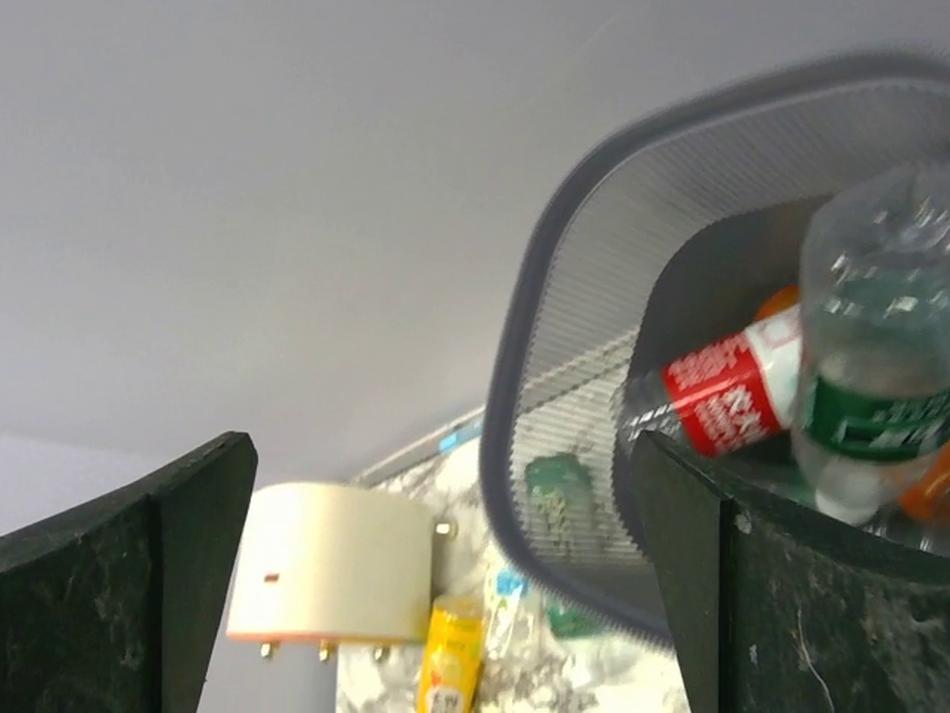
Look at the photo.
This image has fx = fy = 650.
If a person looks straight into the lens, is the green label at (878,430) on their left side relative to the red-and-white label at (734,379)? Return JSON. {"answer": "yes"}
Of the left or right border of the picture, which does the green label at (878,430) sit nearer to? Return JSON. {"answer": "right"}
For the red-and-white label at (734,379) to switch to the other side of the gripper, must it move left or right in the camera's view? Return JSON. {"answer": "left"}
